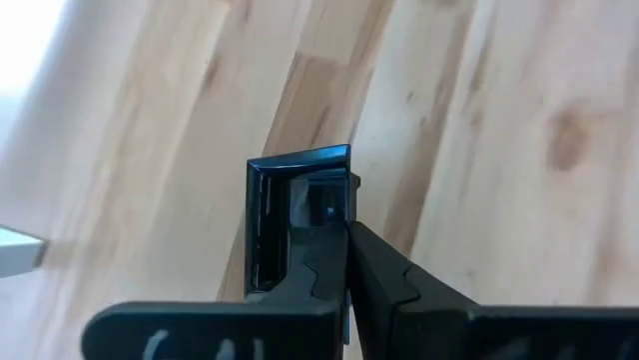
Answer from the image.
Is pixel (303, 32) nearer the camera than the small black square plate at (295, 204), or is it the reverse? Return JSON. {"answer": "small black square plate at (295, 204)"}
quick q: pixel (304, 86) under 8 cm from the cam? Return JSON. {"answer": false}
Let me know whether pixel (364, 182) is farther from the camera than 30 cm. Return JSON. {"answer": false}
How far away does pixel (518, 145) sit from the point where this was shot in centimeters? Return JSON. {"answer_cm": 16.5}
